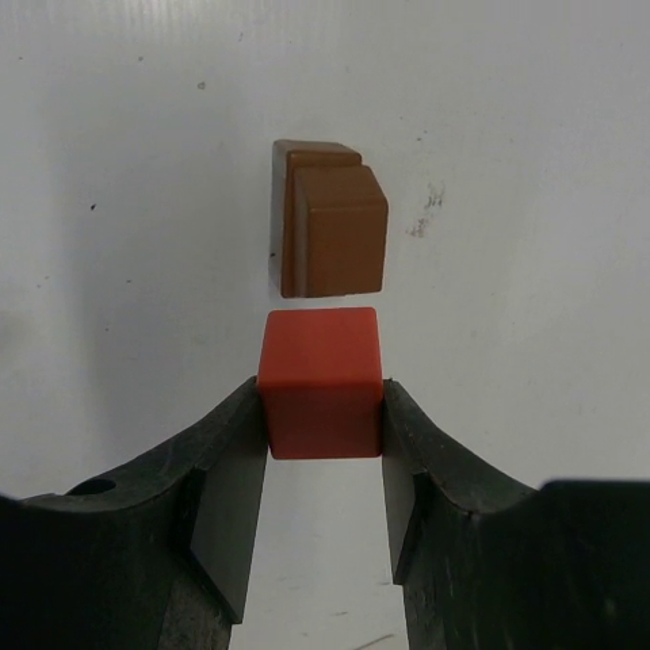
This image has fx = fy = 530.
Q1. If I'm looking through this camera, how far away is the red cube @ (320, 373)? Round it.
A1. 5in

Q2. What's the actual width across the red cube @ (320, 373)? Round it.
A2. 1in

Q3. How much is the distance from the brown block @ (340, 203) to the red cube @ (320, 373)? Round it.
A3. 3in

